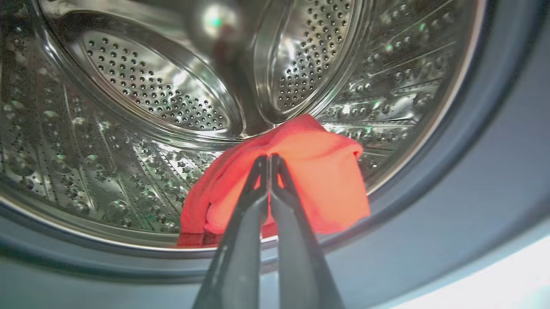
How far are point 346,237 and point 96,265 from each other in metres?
0.224

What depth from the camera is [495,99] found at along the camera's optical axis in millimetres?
126

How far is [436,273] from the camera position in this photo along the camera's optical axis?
15.3 cm

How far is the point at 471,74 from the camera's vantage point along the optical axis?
0.143 meters

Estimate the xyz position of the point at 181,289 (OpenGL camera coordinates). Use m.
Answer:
(-0.085, -0.130, -0.194)

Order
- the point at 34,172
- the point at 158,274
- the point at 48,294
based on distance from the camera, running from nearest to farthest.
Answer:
the point at 48,294, the point at 34,172, the point at 158,274

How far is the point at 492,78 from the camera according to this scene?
0.127 metres

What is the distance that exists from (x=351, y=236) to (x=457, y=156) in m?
0.121

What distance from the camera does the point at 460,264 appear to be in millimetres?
142

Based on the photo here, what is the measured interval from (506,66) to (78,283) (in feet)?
1.018

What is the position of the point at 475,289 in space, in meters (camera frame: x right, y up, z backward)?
(0.187, -0.130, -0.186)

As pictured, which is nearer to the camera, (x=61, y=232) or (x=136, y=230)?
(x=61, y=232)

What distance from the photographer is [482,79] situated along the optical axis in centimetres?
13.5

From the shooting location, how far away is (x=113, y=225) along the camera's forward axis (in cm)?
19.3

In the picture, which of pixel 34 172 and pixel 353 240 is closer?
pixel 34 172

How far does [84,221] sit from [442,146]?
302 millimetres

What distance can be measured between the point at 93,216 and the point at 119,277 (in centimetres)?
5.7

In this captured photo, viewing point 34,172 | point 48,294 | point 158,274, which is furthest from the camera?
point 158,274

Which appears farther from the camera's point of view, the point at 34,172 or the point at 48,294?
the point at 34,172

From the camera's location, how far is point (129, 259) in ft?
0.606

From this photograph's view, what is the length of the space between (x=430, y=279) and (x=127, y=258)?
249 millimetres

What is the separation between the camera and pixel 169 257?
0.201 m

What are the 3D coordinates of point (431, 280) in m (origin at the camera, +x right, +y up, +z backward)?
(0.118, -0.100, -0.155)
